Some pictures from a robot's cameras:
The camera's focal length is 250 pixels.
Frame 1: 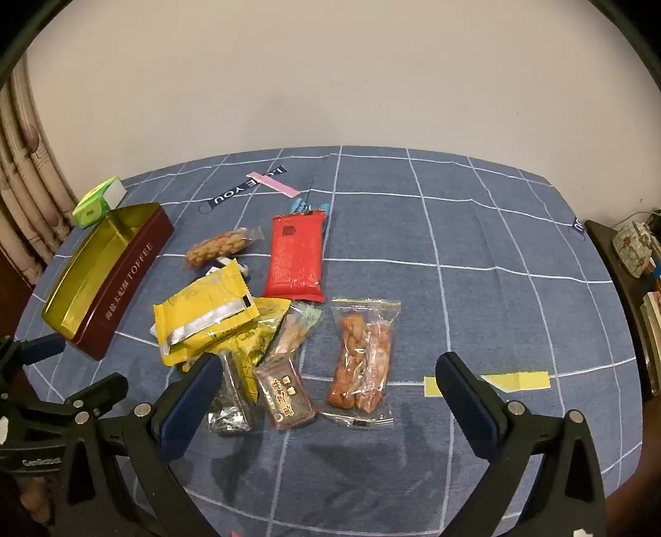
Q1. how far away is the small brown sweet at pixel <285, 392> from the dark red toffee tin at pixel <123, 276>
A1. 0.252 m.

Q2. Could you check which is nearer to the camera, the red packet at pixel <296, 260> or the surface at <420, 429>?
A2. The surface at <420, 429>.

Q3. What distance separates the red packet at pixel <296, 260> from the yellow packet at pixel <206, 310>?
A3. 0.099 m.

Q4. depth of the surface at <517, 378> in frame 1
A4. 0.167 m.

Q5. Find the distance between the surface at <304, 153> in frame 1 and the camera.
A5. 0.433 m.

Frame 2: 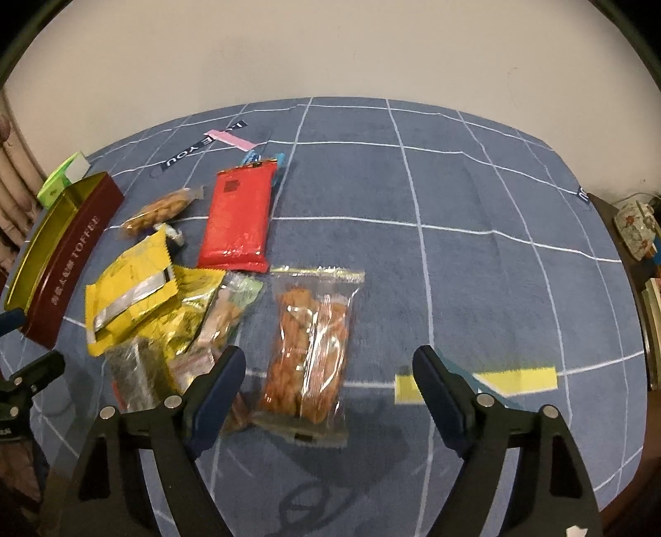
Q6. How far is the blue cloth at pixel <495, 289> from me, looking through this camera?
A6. 0.165 m.

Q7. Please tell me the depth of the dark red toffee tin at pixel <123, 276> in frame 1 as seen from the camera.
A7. 0.241 m.

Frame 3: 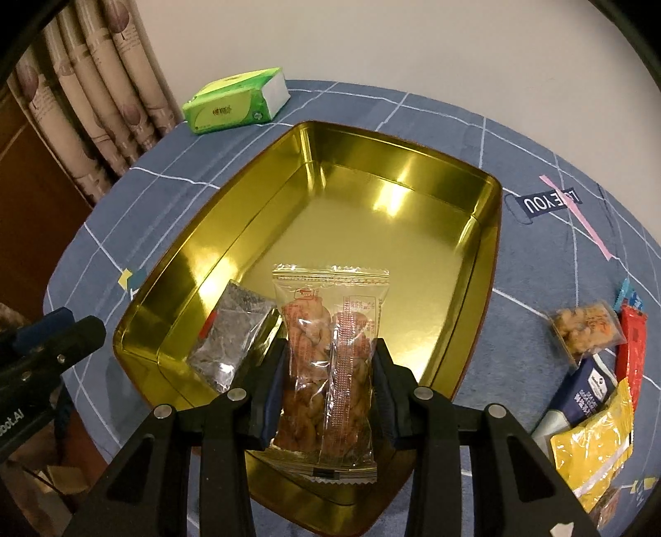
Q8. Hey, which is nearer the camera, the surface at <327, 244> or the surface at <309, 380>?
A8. The surface at <309, 380>.

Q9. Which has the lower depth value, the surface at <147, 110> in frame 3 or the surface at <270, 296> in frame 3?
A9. The surface at <270, 296> in frame 3.

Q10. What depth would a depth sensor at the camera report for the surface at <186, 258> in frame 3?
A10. 0.153 m.

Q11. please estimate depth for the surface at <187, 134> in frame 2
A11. 0.321 m.

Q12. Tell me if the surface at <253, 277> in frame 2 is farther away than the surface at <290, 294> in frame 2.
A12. Yes.

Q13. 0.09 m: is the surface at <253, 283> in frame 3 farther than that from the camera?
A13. Yes.

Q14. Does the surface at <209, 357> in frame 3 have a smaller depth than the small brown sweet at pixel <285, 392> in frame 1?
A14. Yes.

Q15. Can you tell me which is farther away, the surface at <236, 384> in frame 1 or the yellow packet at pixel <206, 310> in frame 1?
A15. The yellow packet at pixel <206, 310> in frame 1.

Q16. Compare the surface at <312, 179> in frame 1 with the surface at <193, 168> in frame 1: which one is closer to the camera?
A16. The surface at <312, 179> in frame 1.

